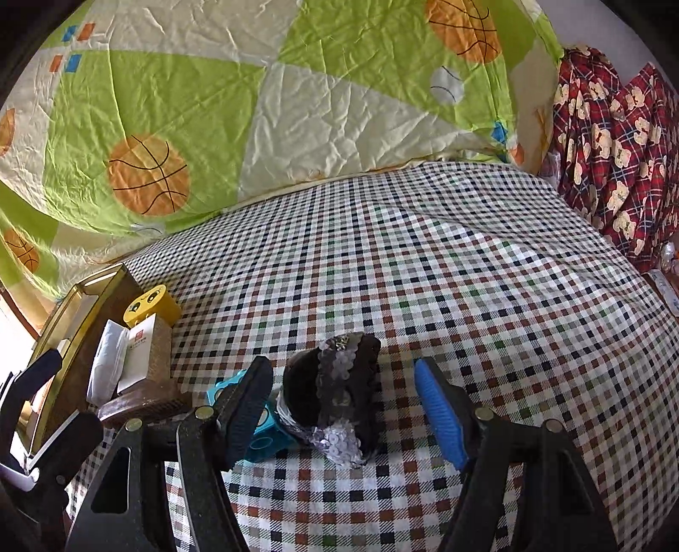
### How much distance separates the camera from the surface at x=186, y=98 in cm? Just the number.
23.8

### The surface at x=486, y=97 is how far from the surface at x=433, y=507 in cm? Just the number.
49.4

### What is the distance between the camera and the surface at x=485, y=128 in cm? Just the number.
31.8

